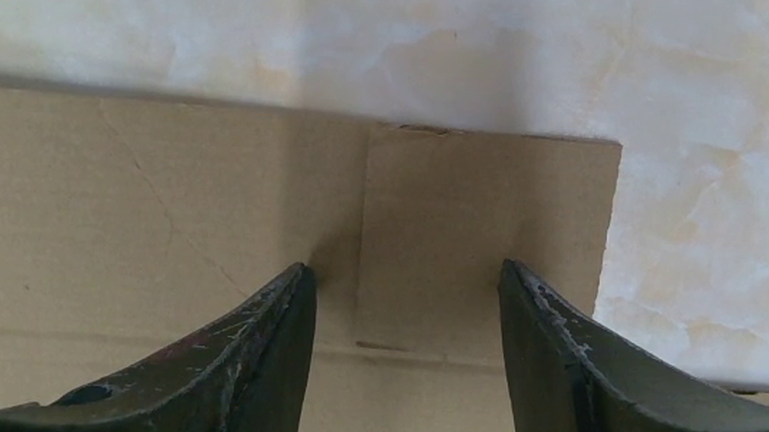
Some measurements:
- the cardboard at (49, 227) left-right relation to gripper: Left.
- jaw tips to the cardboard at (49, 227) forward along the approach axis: 1cm.
